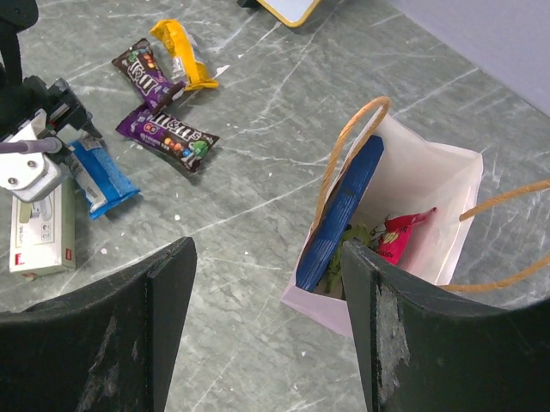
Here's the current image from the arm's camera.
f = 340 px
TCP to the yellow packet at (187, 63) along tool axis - 35 centimeters.
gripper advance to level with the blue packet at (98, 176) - 20 centimeters.
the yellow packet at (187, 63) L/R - Left.
